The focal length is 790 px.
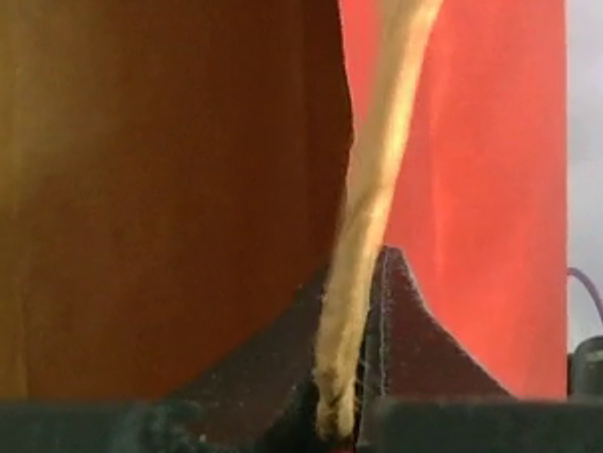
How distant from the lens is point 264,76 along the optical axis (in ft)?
1.21

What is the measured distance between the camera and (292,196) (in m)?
0.39

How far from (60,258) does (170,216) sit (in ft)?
0.18

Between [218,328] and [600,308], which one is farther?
[600,308]

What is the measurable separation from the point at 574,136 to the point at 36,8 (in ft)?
1.88

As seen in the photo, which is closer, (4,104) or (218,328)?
(4,104)

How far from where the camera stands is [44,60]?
0.871 feet

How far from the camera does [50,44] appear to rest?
268 mm

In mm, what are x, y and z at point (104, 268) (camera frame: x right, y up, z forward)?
(-68, -14, 289)

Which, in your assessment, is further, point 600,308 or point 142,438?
point 600,308

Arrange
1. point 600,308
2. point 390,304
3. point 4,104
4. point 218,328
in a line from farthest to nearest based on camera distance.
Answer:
point 600,308
point 218,328
point 4,104
point 390,304

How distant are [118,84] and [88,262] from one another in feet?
0.21

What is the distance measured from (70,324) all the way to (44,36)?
96 millimetres

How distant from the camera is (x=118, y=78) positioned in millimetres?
293

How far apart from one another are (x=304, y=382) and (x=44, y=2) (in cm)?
21.8

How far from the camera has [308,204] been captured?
0.40 m

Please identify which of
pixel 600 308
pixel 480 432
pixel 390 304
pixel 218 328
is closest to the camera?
pixel 480 432

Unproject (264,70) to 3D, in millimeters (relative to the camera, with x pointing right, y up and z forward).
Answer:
(-17, 74, 369)

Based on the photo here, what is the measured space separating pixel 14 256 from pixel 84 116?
5.4 centimetres

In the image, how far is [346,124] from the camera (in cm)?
42.7

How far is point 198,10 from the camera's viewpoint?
330mm

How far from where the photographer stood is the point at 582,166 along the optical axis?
0.73 metres

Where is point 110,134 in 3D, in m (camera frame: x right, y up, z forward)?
(-0.068, 0.034, 0.290)
